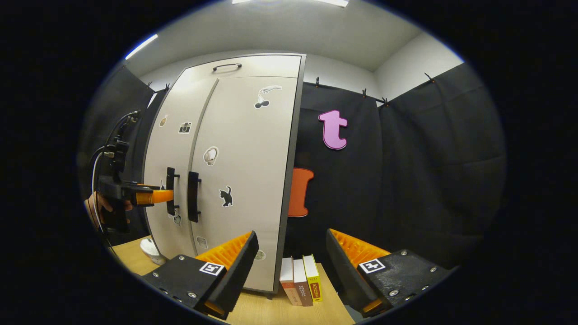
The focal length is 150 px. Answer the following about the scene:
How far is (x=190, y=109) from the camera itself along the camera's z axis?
32.3cm

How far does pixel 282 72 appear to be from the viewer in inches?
13.42

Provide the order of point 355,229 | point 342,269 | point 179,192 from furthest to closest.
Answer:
point 355,229 > point 179,192 > point 342,269

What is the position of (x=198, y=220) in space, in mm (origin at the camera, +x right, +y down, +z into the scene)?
(-217, 144, 265)

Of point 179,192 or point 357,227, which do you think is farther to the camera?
point 357,227

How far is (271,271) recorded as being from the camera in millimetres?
286

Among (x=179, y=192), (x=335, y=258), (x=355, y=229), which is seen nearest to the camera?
(x=335, y=258)

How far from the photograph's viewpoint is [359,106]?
771 millimetres

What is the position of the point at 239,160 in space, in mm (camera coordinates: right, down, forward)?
(-114, -13, 309)

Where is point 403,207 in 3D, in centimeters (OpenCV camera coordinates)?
(54.8, 22.6, 50.6)

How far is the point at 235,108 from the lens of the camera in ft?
1.052

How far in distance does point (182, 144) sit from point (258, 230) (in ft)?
1.060

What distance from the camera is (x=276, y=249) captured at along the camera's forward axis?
0.964 ft

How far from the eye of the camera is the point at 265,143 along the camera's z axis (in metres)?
0.314

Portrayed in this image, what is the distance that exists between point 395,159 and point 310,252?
72.5 cm

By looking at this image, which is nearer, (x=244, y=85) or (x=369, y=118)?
(x=244, y=85)

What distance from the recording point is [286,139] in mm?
317

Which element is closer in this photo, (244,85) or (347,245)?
(347,245)

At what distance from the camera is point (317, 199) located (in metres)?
0.663

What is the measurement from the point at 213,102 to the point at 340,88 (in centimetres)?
82.1

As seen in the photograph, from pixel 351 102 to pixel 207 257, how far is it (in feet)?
3.253

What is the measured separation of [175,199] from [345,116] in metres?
0.897

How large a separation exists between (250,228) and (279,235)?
70 mm
